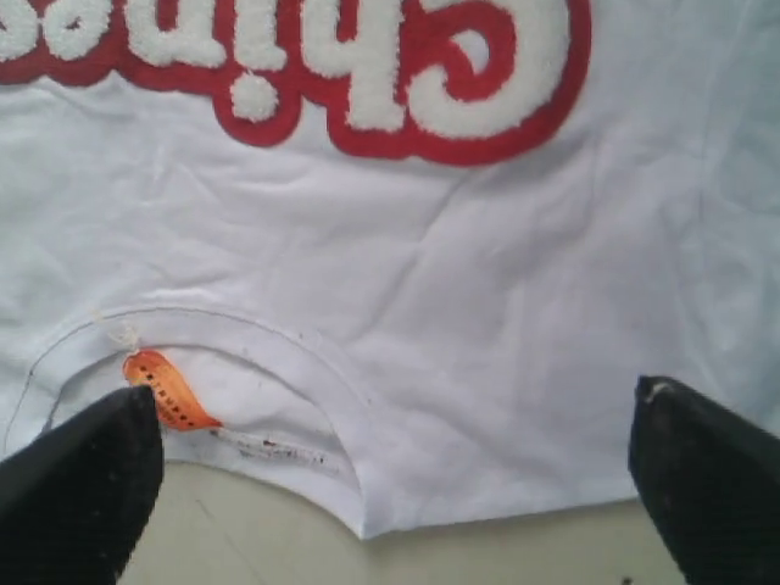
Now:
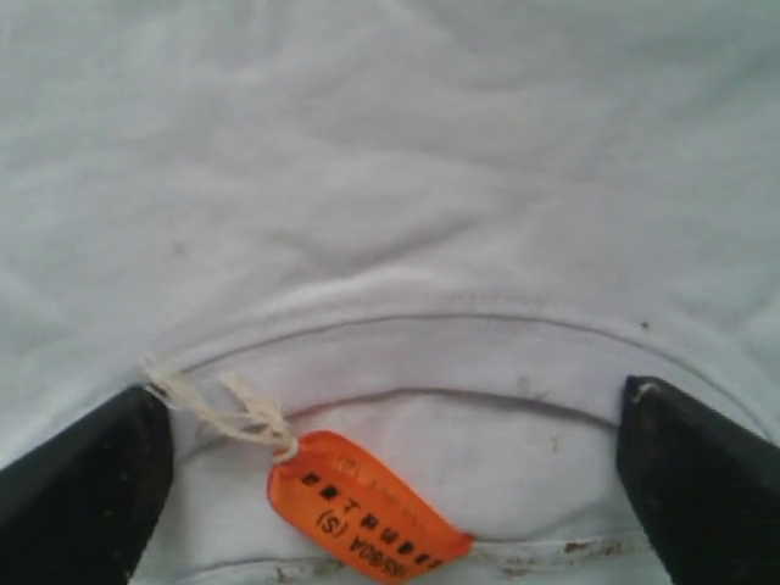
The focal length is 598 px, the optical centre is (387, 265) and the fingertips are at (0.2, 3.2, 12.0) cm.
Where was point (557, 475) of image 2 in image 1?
[258, 401]
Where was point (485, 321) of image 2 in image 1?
[231, 319]
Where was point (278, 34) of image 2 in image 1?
[162, 188]
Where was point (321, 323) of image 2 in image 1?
[166, 306]
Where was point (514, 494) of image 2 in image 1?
[238, 405]
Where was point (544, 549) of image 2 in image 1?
[253, 440]
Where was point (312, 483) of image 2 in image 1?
[143, 370]
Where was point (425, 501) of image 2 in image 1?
[196, 397]
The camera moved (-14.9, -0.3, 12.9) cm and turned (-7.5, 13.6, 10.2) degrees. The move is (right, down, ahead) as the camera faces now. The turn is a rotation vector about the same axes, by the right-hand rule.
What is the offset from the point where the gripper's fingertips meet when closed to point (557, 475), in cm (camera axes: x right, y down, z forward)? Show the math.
Same point in image 1: (258, 401)
Lens distortion: small
With the camera's turn undone = (258, 401) rotated by (7.5, -13.6, -10.2) degrees = (126, 363)
Parallax in x = 126 - 557 = -431 px
Pixels from centre = 126 - 387 = -261 px
Depth = (focal length * move right - pixels from centre * move ahead) / parallax = (598 * (-14.9) - (-261) * 12.9) / (-431) = (-8910.2 - (-3366.9)) / (-431) = -5543.3 / (-431) = 12.9 cm
Right of the camera = (x - centre x) * depth / focal length = (557 - 387) * 12.9 / 598 = 3.7 cm
Down from the camera = (y - centre y) * depth / focal length = (475 - 265) * 12.9 / 598 = 4.5 cm
From the fingertips = (right, down, depth) - fingertips = (3.7, 4.5, 12.9) - (0.2, 3.2, 12.0) = (3.5, 1.3, 0.9) cm
Would the fingertips close on that exact spot? maybe
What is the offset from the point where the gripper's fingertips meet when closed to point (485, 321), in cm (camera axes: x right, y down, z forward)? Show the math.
Same point in image 1: (231, 319)
Lens distortion: small
With the camera's turn undone = (231, 319) rotated by (7.5, -13.6, -10.2) degrees = (75, 285)
Parallax in x = 75 - 485 = -410 px
Pixels from centre = 75 - 387 = -312 px
Depth = (focal length * move right - pixels from centre * move ahead) / parallax = (598 * (-14.9) - (-312) * 12.9) / (-410) = (-8910.2 - (-4024.8)) / (-410) = -4885.4 / (-410) = 11.9 cm
Right of the camera = (x - centre x) * depth / focal length = (485 - 387) * 11.9 / 598 = 2.0 cm
Down from the camera = (y - centre y) * depth / focal length = (321 - 265) * 11.9 / 598 = 1.1 cm
From the fingertips = (right, down, depth) - fingertips = (2.0, 1.1, 11.9) - (0.2, 3.2, 12.0) = (1.8, -2.1, -0.1) cm
Would the fingertips close on that exact spot? no
